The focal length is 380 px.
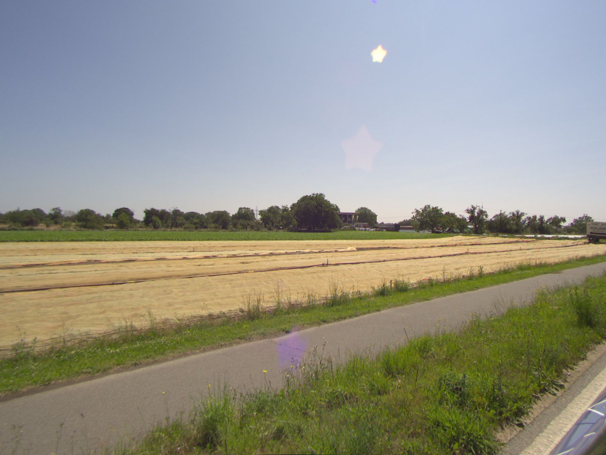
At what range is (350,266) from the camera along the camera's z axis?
868 inches

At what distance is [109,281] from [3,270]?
284 inches

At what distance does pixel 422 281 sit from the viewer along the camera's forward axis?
15.7m

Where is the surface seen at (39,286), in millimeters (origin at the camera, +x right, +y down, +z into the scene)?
(-10174, 2178, 14418)

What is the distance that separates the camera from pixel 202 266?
21.9 meters

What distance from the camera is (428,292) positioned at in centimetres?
1151

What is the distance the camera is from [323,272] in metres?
19.2

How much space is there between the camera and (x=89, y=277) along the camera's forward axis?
666 inches

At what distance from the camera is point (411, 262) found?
25312 millimetres

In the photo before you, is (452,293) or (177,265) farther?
(177,265)

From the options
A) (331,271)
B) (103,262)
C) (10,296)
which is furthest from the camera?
(103,262)

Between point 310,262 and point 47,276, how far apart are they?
14.0m

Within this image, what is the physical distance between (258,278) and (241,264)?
240 inches

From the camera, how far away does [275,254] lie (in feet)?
107

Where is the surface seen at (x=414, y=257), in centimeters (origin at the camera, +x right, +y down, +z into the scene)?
(864, 224, 2934)

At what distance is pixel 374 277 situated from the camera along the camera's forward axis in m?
16.9

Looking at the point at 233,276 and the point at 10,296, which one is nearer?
the point at 10,296

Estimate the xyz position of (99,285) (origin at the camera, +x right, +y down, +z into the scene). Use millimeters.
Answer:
(-8176, 2244, 15047)

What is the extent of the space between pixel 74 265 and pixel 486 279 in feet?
68.8

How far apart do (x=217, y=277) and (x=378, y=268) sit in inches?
347

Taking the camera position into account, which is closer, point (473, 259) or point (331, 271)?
point (331, 271)

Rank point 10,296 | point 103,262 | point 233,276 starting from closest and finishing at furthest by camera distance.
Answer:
1. point 10,296
2. point 233,276
3. point 103,262

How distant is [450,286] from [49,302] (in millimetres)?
12609
